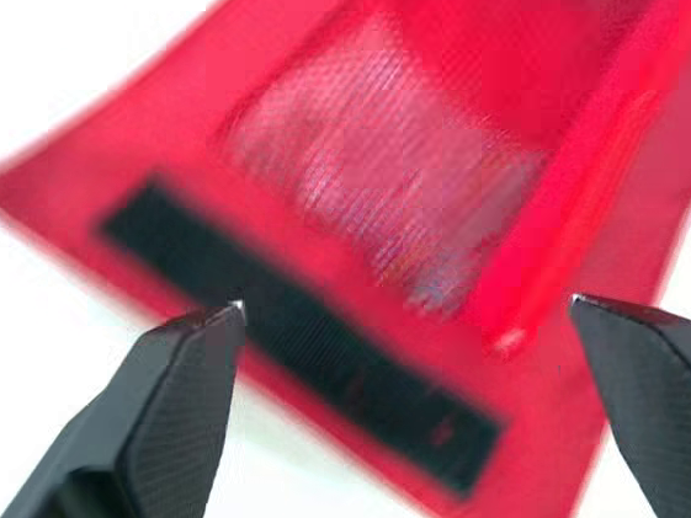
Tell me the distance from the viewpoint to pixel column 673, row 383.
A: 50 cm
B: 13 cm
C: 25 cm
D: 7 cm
D
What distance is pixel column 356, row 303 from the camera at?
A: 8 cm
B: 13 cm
B
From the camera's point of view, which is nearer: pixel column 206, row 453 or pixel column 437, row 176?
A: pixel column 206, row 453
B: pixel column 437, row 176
A
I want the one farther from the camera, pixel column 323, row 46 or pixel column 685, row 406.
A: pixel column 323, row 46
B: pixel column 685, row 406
A
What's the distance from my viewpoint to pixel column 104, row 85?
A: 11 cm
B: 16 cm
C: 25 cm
B
